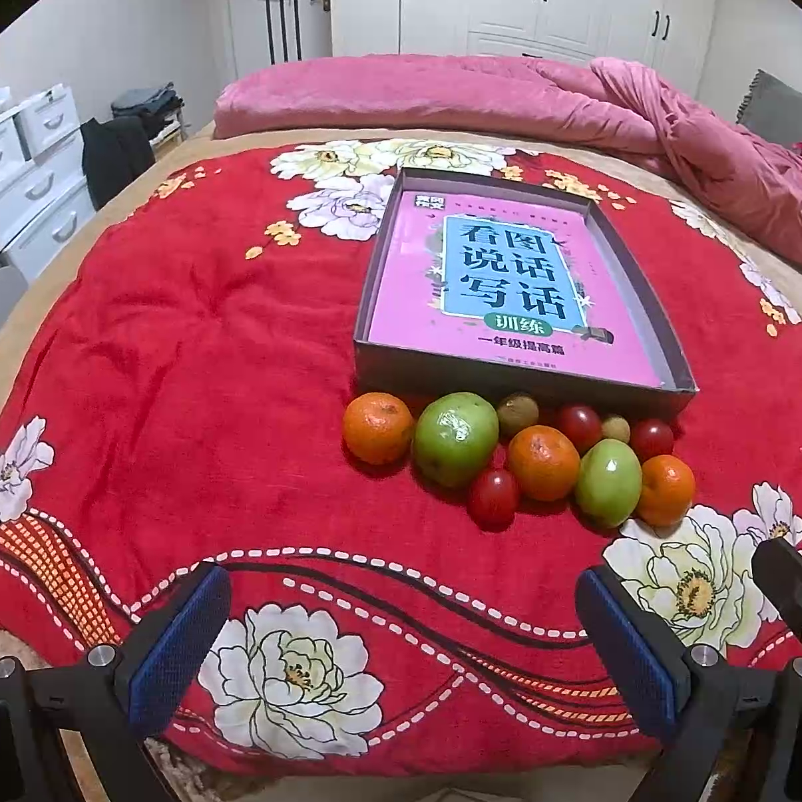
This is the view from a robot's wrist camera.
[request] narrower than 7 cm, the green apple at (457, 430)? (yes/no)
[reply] yes
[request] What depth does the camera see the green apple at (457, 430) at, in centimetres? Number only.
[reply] 21.1
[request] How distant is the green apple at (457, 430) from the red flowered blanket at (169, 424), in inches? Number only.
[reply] 6.9
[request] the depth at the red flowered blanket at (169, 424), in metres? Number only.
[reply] 0.226
